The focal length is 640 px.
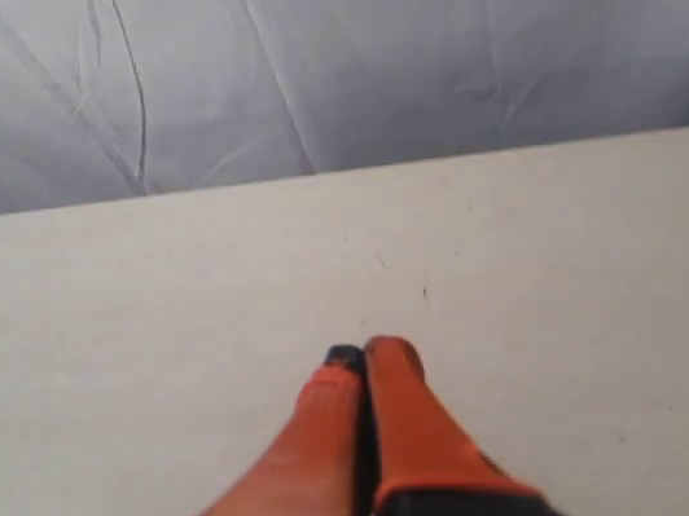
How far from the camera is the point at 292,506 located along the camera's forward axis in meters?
0.070

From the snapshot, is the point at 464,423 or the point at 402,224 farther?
the point at 402,224

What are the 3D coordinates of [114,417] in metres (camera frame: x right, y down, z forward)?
(-0.186, 0.128, 0.534)

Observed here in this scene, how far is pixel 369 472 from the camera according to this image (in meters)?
0.112

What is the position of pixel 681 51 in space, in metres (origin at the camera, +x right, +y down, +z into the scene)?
(0.348, -0.214, 0.646)

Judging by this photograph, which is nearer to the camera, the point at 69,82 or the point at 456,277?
the point at 456,277

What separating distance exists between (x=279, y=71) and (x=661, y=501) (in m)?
0.560

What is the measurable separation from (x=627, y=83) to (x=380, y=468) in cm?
69.0

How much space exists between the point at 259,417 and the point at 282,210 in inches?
9.29

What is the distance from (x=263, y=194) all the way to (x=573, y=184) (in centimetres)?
31.6

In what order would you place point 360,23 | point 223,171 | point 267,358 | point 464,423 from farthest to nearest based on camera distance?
1. point 223,171
2. point 360,23
3. point 267,358
4. point 464,423

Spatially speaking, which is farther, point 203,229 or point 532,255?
point 203,229

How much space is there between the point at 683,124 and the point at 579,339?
381 millimetres

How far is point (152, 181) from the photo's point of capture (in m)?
0.898

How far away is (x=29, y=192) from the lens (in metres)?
0.943

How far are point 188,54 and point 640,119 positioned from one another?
520 mm

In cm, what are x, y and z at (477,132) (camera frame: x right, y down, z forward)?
(15.9, -15.0, 75.3)

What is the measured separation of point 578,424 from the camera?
0.431 meters

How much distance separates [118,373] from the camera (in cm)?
56.5

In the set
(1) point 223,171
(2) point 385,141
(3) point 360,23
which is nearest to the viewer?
(3) point 360,23

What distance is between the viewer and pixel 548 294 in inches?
19.95

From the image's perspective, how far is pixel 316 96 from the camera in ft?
2.446

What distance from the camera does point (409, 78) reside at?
2.326ft
